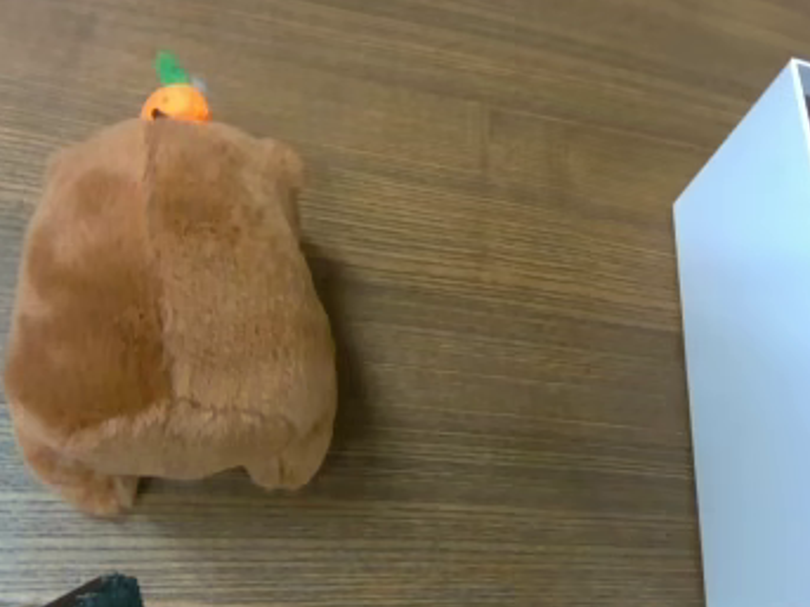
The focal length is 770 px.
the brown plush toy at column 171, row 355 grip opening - 7.0 cm
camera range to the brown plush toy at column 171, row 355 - 17.2 cm
